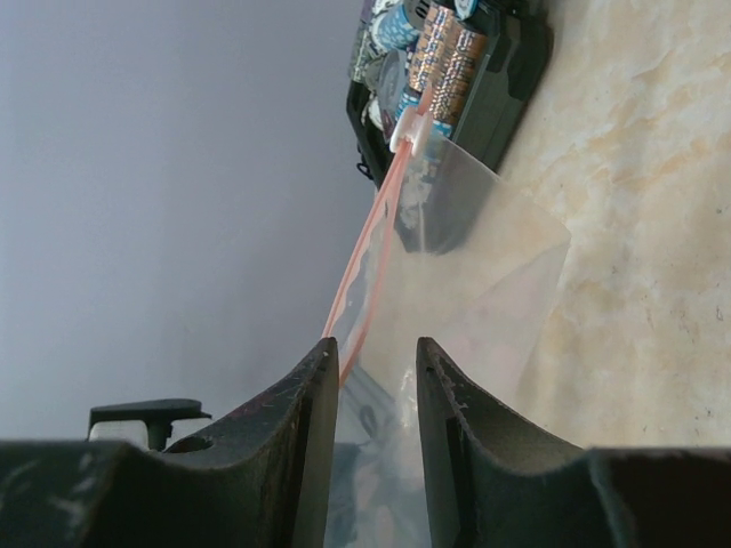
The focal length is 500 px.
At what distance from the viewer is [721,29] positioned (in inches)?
9.14

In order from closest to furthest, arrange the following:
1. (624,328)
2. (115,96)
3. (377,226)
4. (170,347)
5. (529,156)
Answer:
(377,226) < (624,328) < (529,156) < (115,96) < (170,347)

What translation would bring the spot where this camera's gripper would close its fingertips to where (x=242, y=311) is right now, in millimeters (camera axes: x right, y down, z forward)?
(-181, 32, 576)

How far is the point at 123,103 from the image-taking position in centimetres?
64.8

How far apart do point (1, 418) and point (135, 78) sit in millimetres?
468

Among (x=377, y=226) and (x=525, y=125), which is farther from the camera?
(x=525, y=125)

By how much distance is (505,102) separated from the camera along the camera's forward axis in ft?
1.20

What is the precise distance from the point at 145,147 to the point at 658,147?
608 mm

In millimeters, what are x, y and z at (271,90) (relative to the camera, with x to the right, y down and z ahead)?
(-132, -258, 702)

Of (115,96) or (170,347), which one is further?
(170,347)

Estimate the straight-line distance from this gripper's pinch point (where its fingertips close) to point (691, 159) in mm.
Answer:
206

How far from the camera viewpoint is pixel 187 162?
67.9 cm

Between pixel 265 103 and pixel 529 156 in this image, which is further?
pixel 265 103

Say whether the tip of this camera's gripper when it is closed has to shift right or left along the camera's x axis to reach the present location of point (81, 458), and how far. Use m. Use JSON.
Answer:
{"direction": "left", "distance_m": 0.023}

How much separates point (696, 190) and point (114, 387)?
0.70 metres

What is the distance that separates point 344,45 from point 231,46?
16.0cm

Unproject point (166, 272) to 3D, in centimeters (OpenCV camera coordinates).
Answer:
(-27.1, -0.2, 68.7)

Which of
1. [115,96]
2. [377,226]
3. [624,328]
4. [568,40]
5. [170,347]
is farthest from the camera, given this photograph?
[170,347]

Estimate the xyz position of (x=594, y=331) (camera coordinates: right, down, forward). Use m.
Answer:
(0.143, 0.036, 0.300)

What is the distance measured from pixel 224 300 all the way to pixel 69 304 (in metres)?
0.19

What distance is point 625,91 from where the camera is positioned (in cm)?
28.8

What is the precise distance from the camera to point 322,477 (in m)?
0.10

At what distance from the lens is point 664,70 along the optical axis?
26.3 centimetres

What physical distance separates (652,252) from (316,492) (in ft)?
0.79

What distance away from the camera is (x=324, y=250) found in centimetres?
75.1

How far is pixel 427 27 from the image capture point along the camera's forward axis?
403 millimetres

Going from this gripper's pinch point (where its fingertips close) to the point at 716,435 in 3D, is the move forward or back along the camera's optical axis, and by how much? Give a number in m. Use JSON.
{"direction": "forward", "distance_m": 0.073}
